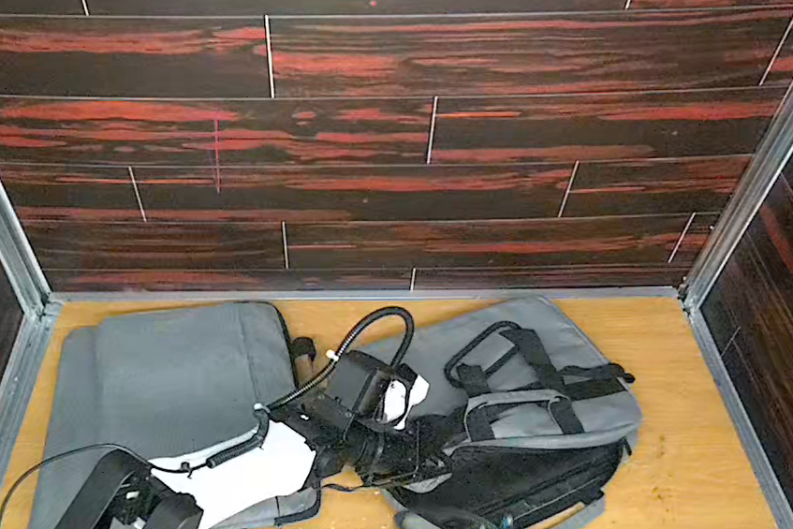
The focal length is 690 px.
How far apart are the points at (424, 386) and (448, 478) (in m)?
0.121
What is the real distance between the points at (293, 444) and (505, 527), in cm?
27.3
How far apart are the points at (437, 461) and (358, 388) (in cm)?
19.9
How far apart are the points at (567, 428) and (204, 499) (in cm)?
57.4
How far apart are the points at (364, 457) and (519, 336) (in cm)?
41.1
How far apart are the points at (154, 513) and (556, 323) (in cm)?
79.2
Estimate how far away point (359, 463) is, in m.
0.778
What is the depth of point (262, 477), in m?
0.601
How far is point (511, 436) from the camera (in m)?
0.899
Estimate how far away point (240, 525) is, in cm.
91.1
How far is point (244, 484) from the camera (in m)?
0.584
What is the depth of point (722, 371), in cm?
117.2
